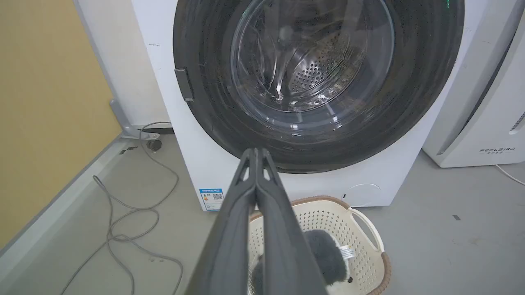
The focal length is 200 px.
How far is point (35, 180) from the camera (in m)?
0.63
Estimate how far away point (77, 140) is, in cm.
77.8
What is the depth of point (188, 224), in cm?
66.1
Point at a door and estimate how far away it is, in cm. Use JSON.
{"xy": [205, 123], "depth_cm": 42.0}
